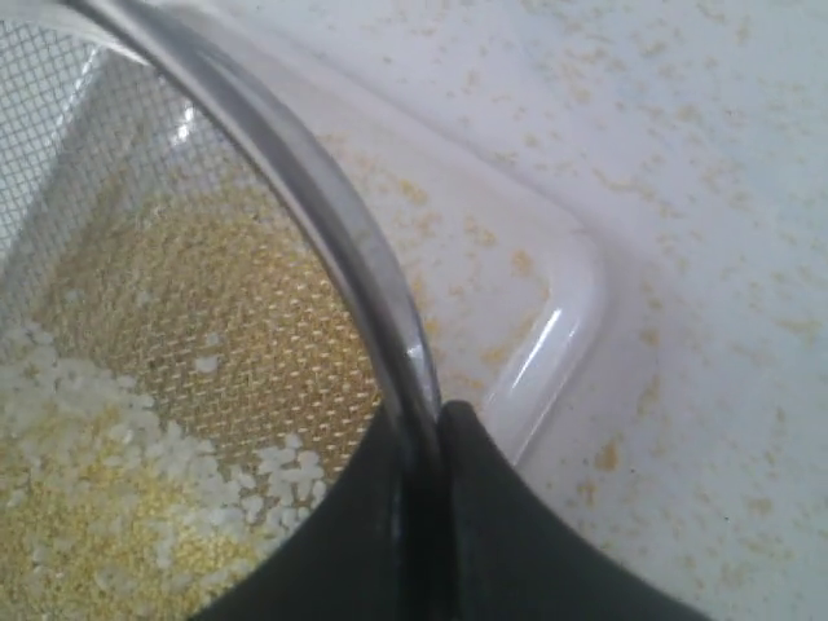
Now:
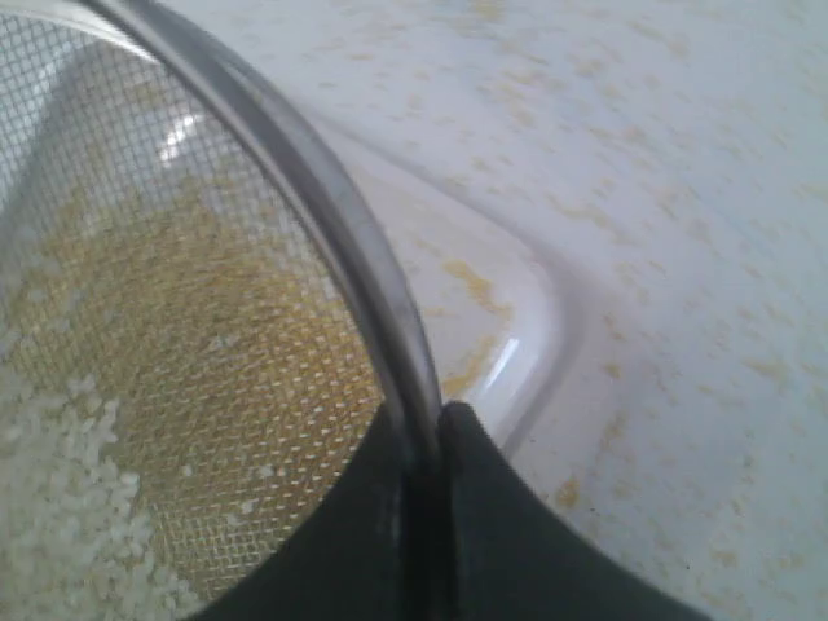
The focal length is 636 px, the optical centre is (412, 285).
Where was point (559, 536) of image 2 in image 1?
on the gripper
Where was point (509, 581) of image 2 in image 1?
on the gripper
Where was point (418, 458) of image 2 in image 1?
on the gripper
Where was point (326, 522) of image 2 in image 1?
on the gripper
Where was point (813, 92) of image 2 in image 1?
out of view
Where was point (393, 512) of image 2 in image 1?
on the gripper
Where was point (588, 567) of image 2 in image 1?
on the gripper
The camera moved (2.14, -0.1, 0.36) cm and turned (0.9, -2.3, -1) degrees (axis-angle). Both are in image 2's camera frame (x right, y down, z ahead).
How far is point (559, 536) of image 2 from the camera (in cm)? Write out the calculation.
Match in image 1: it moves with the camera, so can't triangulate
Depth by eye ~ 7.3 cm
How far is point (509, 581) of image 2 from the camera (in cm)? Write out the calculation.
Match in image 1: it moves with the camera, so can't triangulate
Depth by eye ~ 6.4 cm
